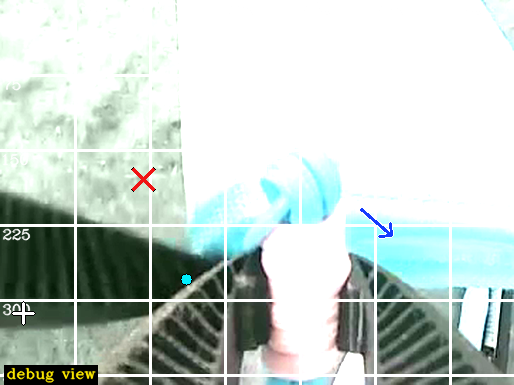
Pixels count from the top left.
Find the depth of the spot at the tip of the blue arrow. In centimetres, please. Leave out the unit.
18
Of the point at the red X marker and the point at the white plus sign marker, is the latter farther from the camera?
no
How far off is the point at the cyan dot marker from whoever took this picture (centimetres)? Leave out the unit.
14
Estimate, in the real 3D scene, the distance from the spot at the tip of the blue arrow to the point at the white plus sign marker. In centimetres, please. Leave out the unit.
10
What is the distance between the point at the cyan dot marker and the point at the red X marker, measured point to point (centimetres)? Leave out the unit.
14
